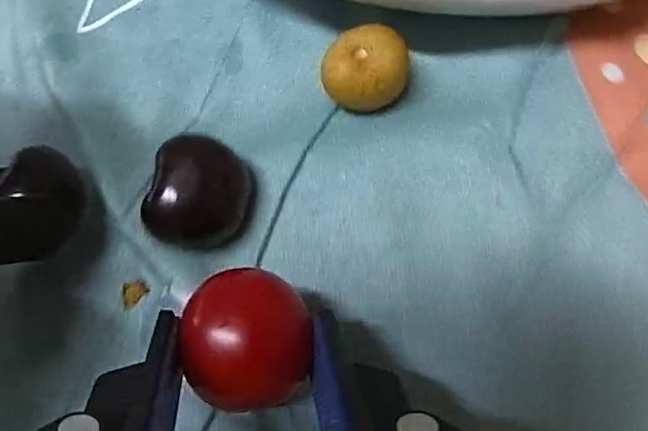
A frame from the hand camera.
If a visual-servo error is the small yellow-green fruit at x=364, y=69's pixel position minus the red plum's, does the x part of that error point left or right?
=> right
Turn the image upside down: which of the red plum or the small yellow-green fruit at x=364, y=69 would now appear higher?
=> the red plum
To reach the red plum starting at the small yellow-green fruit at x=364, y=69, which would be the wrong way to move in the image, right or left?
=> right
